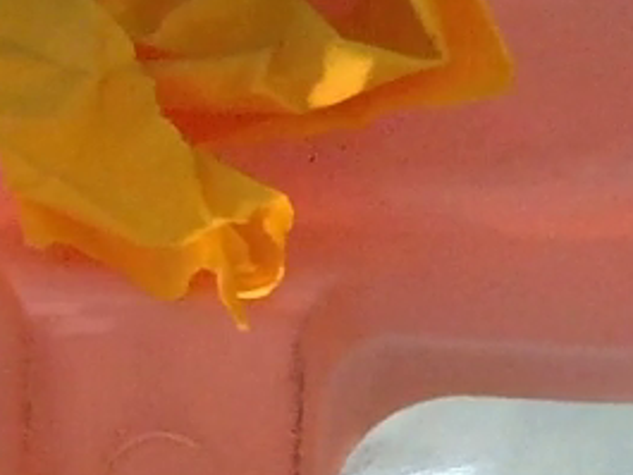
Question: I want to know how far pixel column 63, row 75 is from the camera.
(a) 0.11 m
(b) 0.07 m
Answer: (b)

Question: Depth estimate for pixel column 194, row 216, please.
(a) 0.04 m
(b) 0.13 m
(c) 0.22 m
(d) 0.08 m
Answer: (d)

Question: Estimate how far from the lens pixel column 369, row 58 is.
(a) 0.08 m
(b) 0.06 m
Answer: (a)

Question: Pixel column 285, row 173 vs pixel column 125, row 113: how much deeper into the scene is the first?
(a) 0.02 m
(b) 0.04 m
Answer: (a)

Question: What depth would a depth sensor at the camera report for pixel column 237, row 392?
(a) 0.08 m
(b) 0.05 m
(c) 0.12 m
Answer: (a)

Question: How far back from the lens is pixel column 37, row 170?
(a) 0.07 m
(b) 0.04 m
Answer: (a)

